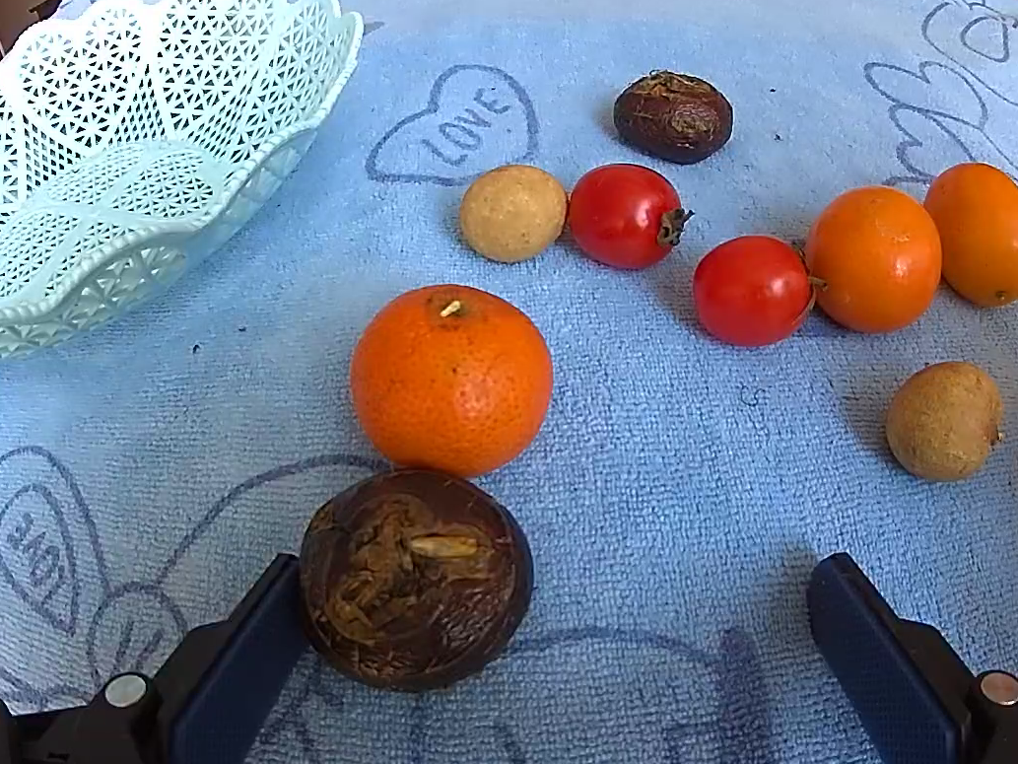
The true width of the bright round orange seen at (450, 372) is 3.8 centimetres.
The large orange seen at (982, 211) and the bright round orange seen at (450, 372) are 14.8 centimetres apart.
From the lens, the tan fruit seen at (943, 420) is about 10.7 centimetres away.
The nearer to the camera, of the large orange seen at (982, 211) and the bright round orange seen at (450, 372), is the bright round orange.
